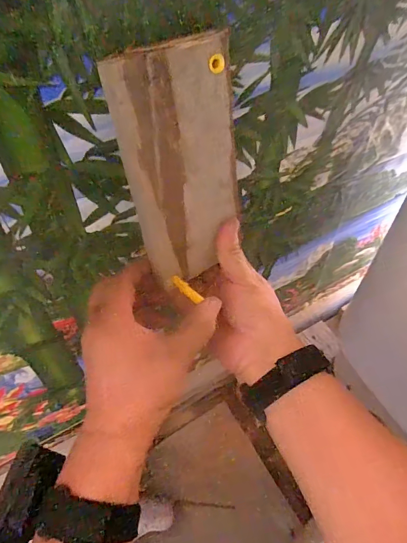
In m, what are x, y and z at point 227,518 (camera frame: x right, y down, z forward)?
(0.044, 0.448, 0.676)

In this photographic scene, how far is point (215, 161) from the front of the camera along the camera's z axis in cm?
29.5

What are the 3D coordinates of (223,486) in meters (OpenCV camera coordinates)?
(0.037, 0.403, 0.700)

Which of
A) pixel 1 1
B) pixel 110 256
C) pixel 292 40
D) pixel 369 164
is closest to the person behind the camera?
pixel 1 1

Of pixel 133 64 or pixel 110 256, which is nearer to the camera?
pixel 133 64

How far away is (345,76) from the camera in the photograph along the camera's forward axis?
0.355 meters

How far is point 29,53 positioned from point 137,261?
16.0 centimetres

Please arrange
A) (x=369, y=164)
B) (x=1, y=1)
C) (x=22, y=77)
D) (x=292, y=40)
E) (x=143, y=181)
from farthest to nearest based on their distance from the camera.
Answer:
(x=369, y=164)
(x=292, y=40)
(x=143, y=181)
(x=22, y=77)
(x=1, y=1)

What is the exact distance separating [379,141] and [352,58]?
0.143m

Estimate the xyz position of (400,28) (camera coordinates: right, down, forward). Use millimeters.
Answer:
(186, -228, 351)

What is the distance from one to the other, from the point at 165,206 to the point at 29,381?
11.07 inches

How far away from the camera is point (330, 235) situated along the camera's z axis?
1.866 feet

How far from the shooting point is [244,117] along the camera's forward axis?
12.95 inches

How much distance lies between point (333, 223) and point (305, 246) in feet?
0.166

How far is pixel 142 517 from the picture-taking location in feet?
2.112

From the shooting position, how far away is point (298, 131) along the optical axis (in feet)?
1.229

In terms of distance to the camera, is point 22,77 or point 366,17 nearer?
point 22,77

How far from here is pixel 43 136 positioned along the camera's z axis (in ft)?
0.822

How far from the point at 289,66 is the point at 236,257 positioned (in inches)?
6.59

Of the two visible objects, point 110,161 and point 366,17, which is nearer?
point 110,161

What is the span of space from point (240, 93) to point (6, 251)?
0.227 m

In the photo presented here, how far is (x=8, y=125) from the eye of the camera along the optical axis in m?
0.235

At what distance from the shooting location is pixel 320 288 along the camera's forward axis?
2.238 feet
